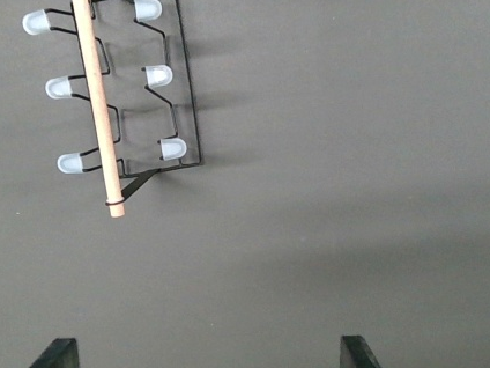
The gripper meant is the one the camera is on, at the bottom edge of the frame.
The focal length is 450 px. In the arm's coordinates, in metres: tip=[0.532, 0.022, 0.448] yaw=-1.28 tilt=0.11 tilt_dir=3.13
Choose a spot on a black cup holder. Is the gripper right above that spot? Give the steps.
Black cup holder: at (169, 76)
Going straight down, the gripper lands at: (243, 177)
Error right in the picture ≈ -0.078 m
Error up in the picture ≈ 0.129 m
Picture right, in the arm's axes = (cos(yaw), sin(yaw)) = (cos(-1.28), sin(-1.28)) = (0.287, -0.958)
Picture up, in the arm's axes = (-sin(yaw), cos(yaw)) = (0.958, 0.287)
Move = error right × picture right + error up × picture up = -0.078 × (0.287, -0.958) + 0.129 × (0.958, 0.287) = (0.101, 0.112) m
New position = tip + move = (0.532, 0.022) + (0.101, 0.112) = (0.633, 0.134) m
Length of the move = √(0.101² + 0.112²) = 0.151 m
Lined up (within 0.02 m)? 0.151 ≥ 0.02, so no
